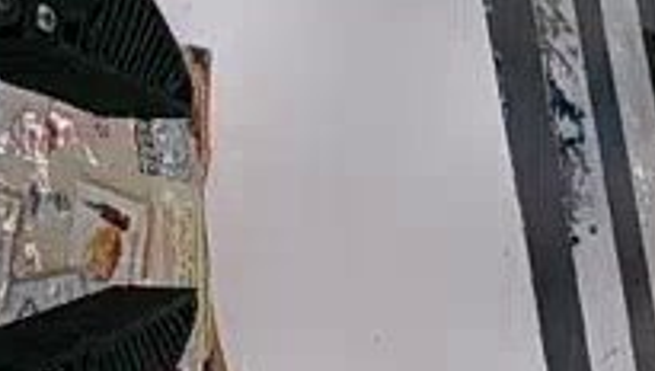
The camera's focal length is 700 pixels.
**Question:** How far from the camera would you say point <611, 62> is in metres?
**Answer:** 3.01 metres

**Question:** From where this photo was taken, how far away is point <509, 257> in metres?
**Answer:** 0.55 metres

**Question:** Depth to point <353, 110>, please. Measure in metres.
**Answer:** 0.45 metres

